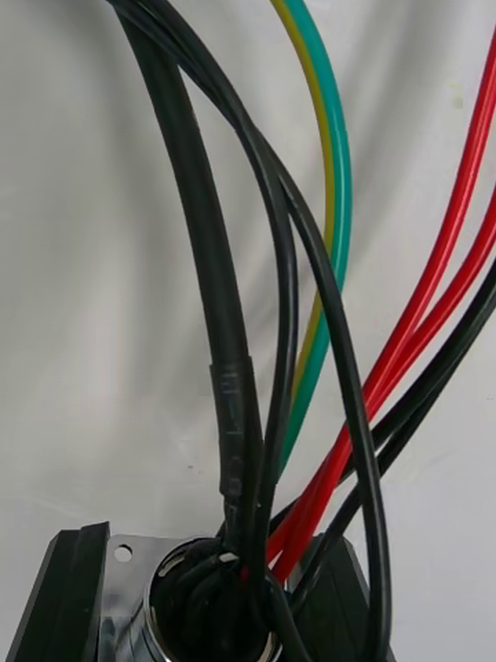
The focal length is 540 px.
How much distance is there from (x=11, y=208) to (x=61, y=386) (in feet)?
0.124

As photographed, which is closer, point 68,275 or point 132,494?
point 68,275

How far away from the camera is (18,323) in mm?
105

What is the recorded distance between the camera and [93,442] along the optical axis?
4.65 inches

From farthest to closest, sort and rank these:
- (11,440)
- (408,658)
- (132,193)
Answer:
(408,658)
(11,440)
(132,193)

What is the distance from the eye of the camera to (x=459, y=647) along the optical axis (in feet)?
0.501

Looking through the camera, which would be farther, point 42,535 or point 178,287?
point 42,535

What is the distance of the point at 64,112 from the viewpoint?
0.313 ft

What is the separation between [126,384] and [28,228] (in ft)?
0.121

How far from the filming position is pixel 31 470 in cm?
12.1

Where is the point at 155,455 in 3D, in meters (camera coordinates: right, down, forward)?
(-0.021, 0.028, 0.120)

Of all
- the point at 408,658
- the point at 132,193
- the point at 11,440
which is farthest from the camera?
the point at 408,658

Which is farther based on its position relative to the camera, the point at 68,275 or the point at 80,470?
the point at 80,470

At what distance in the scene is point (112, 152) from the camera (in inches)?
3.79

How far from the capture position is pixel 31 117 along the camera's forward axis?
9.5 cm

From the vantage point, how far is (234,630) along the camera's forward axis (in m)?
0.087

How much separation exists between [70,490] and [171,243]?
0.211ft

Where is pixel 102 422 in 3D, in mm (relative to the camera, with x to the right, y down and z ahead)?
(-31, 20, 116)

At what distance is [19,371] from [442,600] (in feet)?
0.392

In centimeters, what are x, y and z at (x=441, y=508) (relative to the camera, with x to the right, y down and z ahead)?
(4.5, 4.1, 13.0)

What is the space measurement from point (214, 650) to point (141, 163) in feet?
0.272

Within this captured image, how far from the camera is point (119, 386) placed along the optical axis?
0.368ft
